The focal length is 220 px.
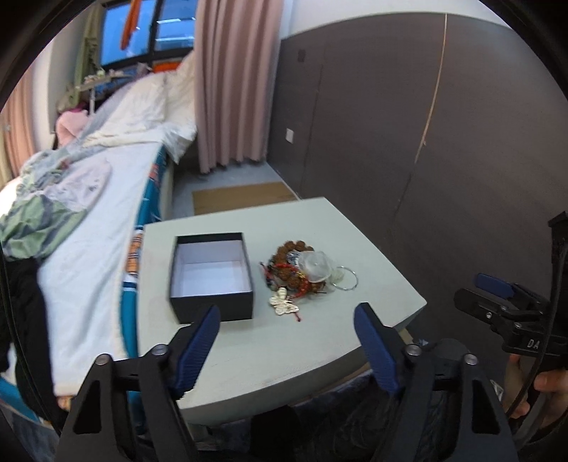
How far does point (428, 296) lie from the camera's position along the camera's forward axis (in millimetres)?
661

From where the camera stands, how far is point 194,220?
0.428 metres

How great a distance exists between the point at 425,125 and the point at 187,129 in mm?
1333

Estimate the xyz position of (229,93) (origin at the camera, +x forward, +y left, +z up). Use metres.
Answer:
(1.287, 0.414, 1.132)

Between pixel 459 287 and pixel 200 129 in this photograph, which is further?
pixel 200 129

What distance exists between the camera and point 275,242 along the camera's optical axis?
1.335 ft

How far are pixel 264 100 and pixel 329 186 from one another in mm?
974

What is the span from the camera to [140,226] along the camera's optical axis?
15.93 inches

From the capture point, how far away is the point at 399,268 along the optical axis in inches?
30.94

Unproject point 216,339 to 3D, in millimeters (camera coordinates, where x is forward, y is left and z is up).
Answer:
(249, 87, -116)

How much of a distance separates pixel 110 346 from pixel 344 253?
0.418 metres

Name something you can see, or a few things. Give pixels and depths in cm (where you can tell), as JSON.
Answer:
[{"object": "pale square counter", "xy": [320, 227], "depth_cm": 45.7}, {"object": "bed", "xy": [92, 215]}]

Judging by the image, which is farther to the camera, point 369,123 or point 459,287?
point 369,123

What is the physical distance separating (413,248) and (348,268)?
0.490 meters

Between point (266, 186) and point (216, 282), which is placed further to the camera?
point (266, 186)

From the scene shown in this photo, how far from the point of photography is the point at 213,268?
335 mm

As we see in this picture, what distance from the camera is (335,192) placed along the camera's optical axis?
109.9 cm

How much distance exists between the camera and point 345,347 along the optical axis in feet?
0.842
